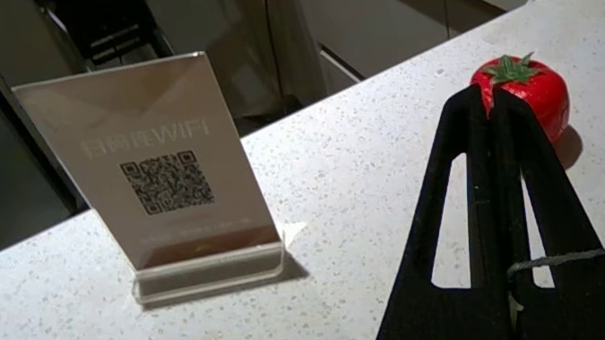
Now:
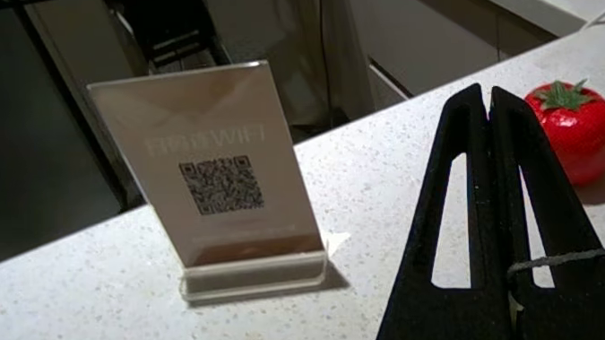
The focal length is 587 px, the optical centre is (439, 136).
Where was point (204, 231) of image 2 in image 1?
[153, 231]
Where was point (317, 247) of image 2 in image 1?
[273, 238]
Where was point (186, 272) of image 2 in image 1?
[138, 274]
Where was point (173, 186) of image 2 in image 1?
[116, 187]
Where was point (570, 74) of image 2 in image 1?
[518, 47]
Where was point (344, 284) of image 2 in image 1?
[303, 274]
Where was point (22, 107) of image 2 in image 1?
out of view
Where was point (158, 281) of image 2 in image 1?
[109, 286]
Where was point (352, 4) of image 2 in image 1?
out of view
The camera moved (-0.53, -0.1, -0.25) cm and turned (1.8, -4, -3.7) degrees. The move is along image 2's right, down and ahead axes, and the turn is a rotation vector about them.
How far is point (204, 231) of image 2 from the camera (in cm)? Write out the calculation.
Same point in image 1: (153, 231)
Lens distortion: small
With the camera's turn undone = (153, 231) rotated by (-1.8, 4, 3.7) degrees = (195, 230)
Parallax in x = 195 - 204 = -9 px, too small to triangulate
Depth by eye ~ 38.5 cm
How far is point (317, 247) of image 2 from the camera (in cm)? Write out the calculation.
Same point in image 1: (273, 238)
Lens distortion: small
With the camera's turn undone = (273, 238) rotated by (-1.8, 4, 3.7) degrees = (309, 246)
Parallax in x = 309 - 317 = -8 px, too small to triangulate
Depth by eye ~ 40.1 cm
